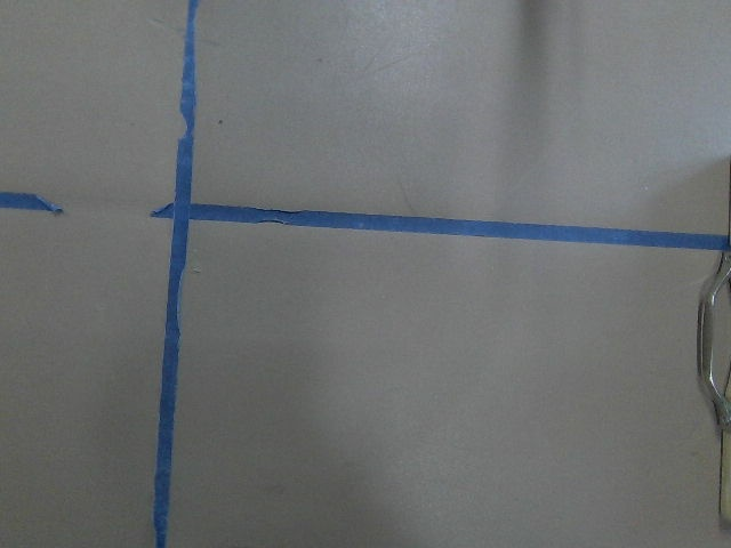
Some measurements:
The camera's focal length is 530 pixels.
What is the depth value of pixel (270, 219)? Answer in a sentence. Pixel (270, 219) lies at roughly 33.3 centimeters from the camera.
So how far away from us is pixel (244, 211) in this picture? Answer in a sentence. From the viewpoint of this photo, pixel (244, 211) is 33.2 centimeters away.
How far apart are pixel (242, 512) and pixel (244, 211) in real space, point to point? Answer in a sentence. The 3D distance between pixel (242, 512) and pixel (244, 211) comes to 18.8 centimeters.
How far is pixel (270, 219) located from pixel (94, 357)? Answer in a sentence. The distance separating pixel (270, 219) and pixel (94, 357) is roughly 13.8 centimeters.
Give me the depth of pixel (94, 357). Answer in a sentence. In camera coordinates, pixel (94, 357) has a depth of 32.7 centimeters.
Depth of pixel (371, 228) from the viewer? Answer in a sentence. The distance from the camera to pixel (371, 228) comes out to 33.5 centimeters.
Camera-to-pixel (203, 490) range? Answer in a sentence. The camera sees pixel (203, 490) at a depth of 32.9 centimeters.
